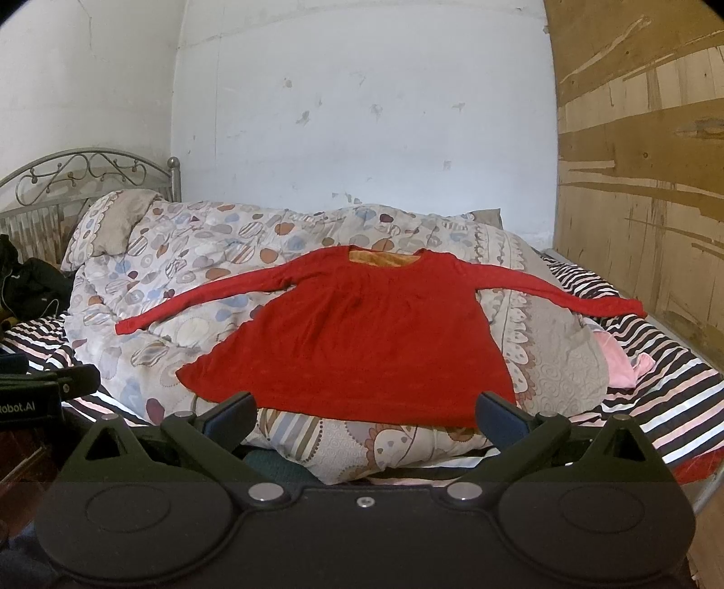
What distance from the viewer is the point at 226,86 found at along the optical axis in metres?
1.64

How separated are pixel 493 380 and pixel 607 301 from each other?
52.5 centimetres

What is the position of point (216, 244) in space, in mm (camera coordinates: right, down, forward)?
(-420, -187, 871)

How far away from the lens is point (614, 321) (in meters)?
0.57

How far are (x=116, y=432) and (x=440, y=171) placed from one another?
182.6 centimetres

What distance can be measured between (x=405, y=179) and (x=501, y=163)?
1.753ft

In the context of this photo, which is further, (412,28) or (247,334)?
(412,28)

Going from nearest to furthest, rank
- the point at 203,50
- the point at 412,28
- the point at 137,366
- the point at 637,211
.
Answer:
the point at 137,366 < the point at 637,211 < the point at 412,28 < the point at 203,50

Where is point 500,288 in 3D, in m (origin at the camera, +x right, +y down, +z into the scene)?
(0.263, -0.046, 0.631)

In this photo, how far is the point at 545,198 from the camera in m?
1.59

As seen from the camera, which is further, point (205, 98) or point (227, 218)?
point (205, 98)

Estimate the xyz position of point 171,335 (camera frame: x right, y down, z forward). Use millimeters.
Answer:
(-349, 42, 532)

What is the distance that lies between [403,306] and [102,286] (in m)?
0.89

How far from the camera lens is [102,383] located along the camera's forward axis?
0.45 m

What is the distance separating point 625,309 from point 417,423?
605mm

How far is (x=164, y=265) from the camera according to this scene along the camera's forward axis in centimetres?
82.3

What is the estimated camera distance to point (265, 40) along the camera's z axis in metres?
1.50

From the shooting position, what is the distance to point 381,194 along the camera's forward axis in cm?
175.5

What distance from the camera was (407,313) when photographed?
19.99 inches

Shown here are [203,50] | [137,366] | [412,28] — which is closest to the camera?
[137,366]

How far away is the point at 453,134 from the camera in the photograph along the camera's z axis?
1573mm

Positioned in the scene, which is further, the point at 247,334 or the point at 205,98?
the point at 205,98

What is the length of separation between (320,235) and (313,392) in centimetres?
69.6
